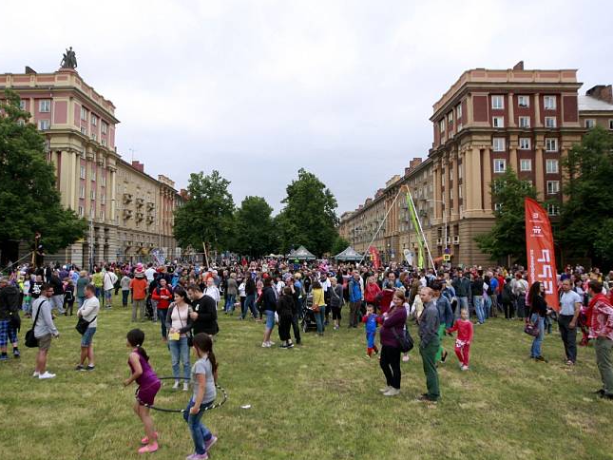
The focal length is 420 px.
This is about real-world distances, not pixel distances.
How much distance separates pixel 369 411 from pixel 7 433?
5.57 metres

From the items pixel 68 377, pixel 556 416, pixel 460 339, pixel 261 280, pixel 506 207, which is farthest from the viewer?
pixel 506 207

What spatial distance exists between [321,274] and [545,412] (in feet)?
39.6

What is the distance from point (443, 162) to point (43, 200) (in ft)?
162

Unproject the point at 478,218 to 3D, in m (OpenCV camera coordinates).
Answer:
(19.88, -1.34, 50.40)

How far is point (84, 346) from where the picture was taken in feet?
29.2

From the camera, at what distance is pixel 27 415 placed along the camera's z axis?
21.2 ft

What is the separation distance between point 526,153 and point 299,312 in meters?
46.6

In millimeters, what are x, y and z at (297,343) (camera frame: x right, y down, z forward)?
(-275, 3436, 12655)

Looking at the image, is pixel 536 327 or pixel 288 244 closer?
pixel 536 327

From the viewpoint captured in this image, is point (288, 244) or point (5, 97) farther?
point (288, 244)

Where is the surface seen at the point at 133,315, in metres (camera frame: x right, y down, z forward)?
(-6.70, 3.30, 15.80)

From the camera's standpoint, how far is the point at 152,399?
17.6ft

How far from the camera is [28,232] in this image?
122 feet

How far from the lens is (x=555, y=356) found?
11.7m

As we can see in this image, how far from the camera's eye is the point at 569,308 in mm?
10363

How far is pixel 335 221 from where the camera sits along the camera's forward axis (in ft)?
241

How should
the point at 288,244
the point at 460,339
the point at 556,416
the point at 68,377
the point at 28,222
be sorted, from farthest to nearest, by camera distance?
the point at 288,244
the point at 28,222
the point at 460,339
the point at 68,377
the point at 556,416

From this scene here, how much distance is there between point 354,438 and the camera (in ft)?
19.9

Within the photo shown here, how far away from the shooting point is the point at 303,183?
6968 cm

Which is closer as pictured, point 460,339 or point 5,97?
point 460,339

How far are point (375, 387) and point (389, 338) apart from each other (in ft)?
4.51

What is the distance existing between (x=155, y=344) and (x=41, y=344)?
402 centimetres
